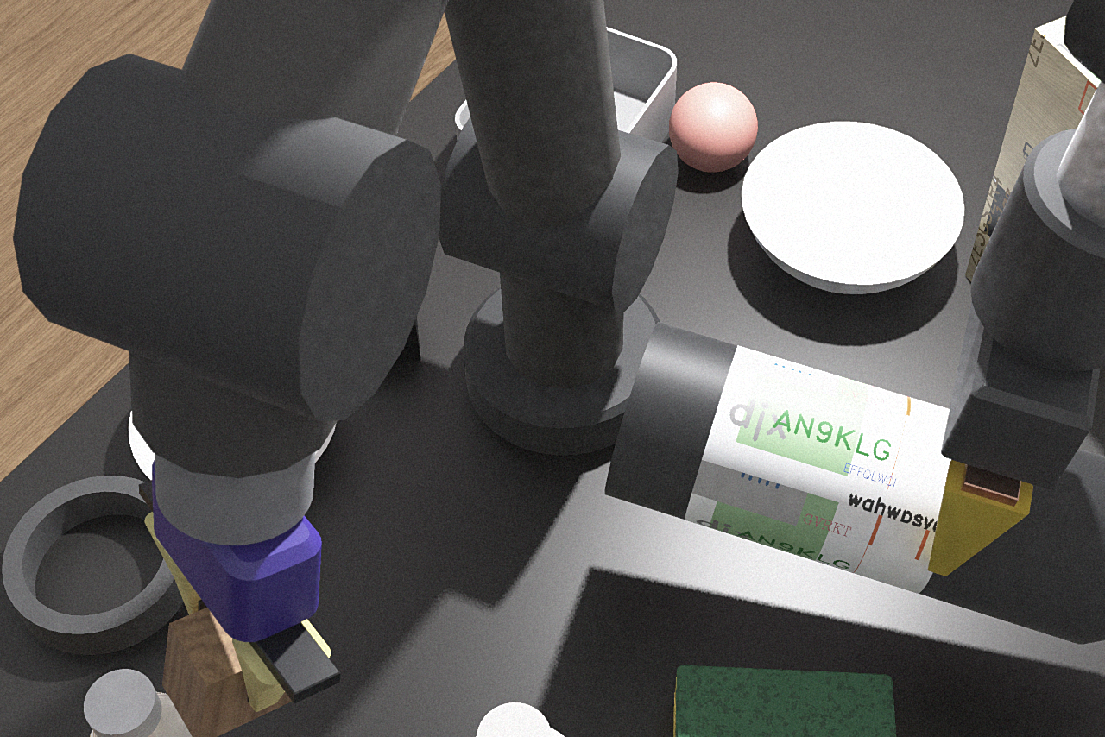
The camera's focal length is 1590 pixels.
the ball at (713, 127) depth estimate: 99.4 cm.
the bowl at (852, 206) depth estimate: 101.0 cm.
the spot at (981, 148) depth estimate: 104.4 cm.
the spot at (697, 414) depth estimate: 72.9 cm.
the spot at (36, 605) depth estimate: 83.2 cm.
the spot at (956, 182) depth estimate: 96.9 cm.
